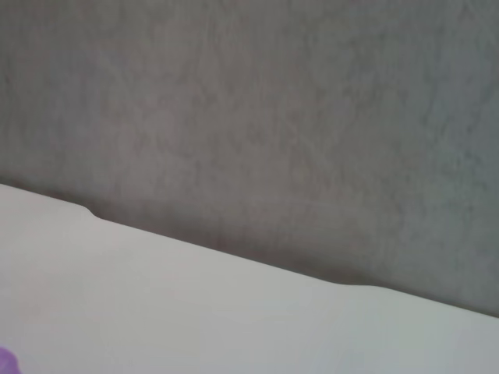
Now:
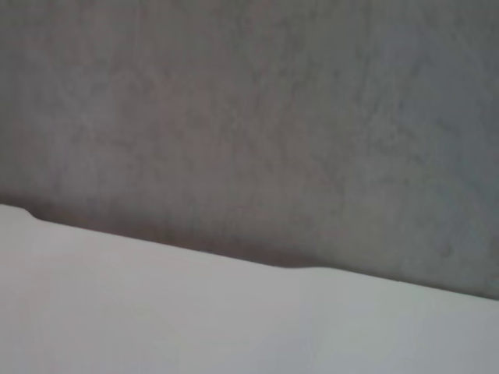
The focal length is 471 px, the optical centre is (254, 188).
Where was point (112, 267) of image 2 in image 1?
[169, 270]
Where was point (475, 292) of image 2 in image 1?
out of view
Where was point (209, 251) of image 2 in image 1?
[259, 260]
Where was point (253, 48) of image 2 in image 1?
[319, 65]
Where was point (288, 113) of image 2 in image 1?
[350, 130]
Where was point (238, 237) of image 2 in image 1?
[289, 248]
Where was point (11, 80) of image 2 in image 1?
[80, 83]
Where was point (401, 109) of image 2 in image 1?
[467, 133]
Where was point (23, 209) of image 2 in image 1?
[84, 206]
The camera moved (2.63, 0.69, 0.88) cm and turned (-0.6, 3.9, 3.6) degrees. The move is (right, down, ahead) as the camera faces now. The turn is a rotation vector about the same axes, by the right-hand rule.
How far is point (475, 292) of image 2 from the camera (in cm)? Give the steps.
Match in image 1: out of view, so can't triangulate
Depth ≈ 48.7 cm
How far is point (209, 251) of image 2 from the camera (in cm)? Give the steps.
Match in image 1: (259, 260)
Lens distortion: small
Without the rotation = (259, 260) rotated by (0.6, -3.9, -3.6) degrees = (231, 256)
Disparity in x = 231 - 209 = 22 px
Pixels from centre = 231 - 254 = -23 px
Depth = (focal length * move right - pixels from centre * move ahead) / disparity = (471 * 2.63 - (-23) * 0.88) / 22 = (1238.73 - (-20.24)) / 22 = 1258.97 / 22 = 57.2 cm
